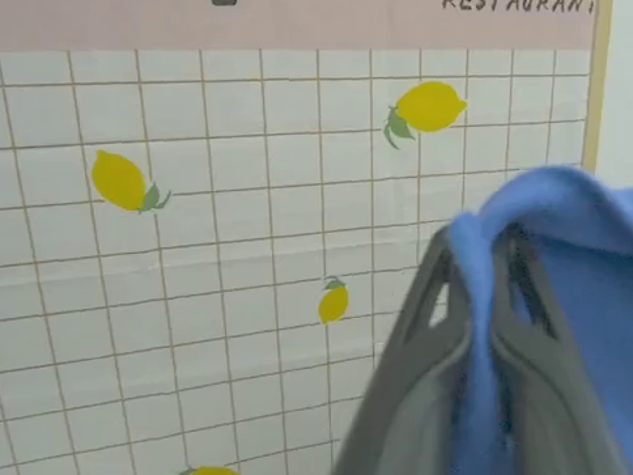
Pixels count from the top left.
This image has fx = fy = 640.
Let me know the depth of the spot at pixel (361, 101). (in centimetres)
Approx. 61.3 centimetres.

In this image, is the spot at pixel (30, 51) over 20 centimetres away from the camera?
Yes.

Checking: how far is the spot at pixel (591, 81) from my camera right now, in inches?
Approx. 25.6 inches.

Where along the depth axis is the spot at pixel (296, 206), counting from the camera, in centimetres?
Approx. 64.1 centimetres.

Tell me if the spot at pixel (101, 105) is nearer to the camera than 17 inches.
No.

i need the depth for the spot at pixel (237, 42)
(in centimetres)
Approx. 57.6 centimetres.

